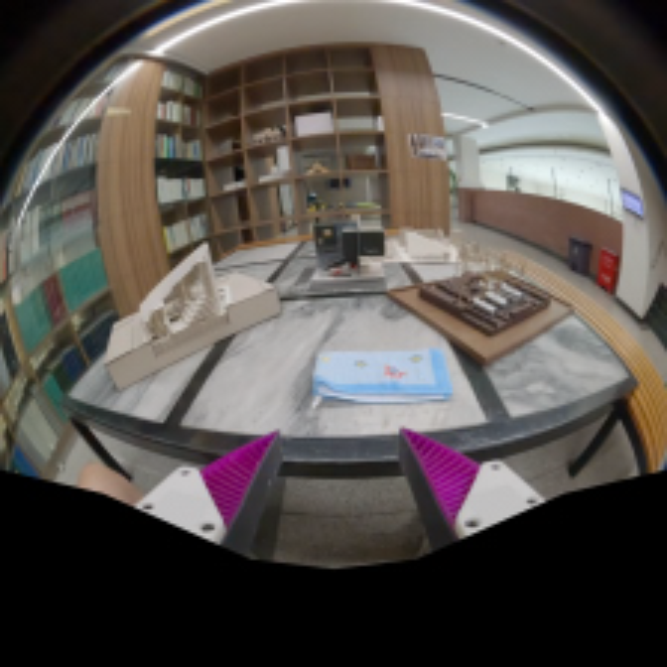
Depth comparison between the dark chair at (x=349, y=239) and the worktop at (x=254, y=373): which is farther?
A. the dark chair B. the worktop
Answer:
A.
What's the biggest dimension of the towel at (x=385, y=376)?
A. 17.1 centimeters B. 25.0 centimeters
Answer:
B.
I'd like the distance from the camera to the towel at (x=385, y=376).
A. 46.7 centimeters B. 94.5 centimeters
Answer:
A.
i need the depth for the long white architectural model at (x=186, y=308)
A. 65.6 centimeters B. 37.1 centimeters
Answer:
A.
